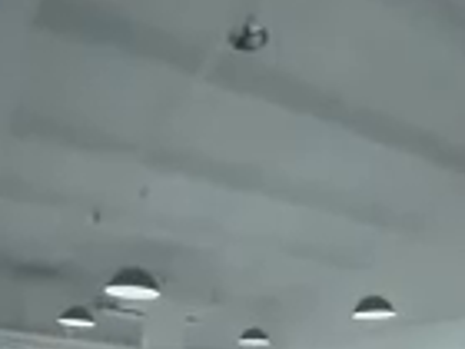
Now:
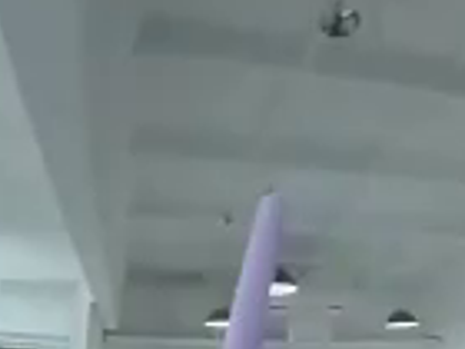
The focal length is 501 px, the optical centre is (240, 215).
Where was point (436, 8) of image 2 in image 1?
[339, 42]
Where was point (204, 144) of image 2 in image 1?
[85, 135]
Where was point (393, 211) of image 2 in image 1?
[262, 230]
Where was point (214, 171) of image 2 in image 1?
[91, 164]
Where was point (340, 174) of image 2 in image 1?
[216, 187]
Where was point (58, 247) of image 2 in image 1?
out of view
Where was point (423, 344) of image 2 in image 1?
out of view
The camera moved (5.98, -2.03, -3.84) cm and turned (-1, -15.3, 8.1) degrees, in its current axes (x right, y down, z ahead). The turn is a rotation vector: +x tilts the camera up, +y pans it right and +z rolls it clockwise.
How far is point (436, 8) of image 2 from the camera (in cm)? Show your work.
Match in image 1: (339, 42)
Lens distortion: too large to triangulate
Depth by eye: about 324.0 cm
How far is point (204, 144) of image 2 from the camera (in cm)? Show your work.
Match in image 1: (85, 135)
Lens distortion: small
Corrected for the turn = (85, 135) rotated by (1, 15.3, -8.1) degrees = (213, 142)
Parallax in x = 213 - 204 = 9 px, too small to triangulate
Depth by eye: about 494.7 cm
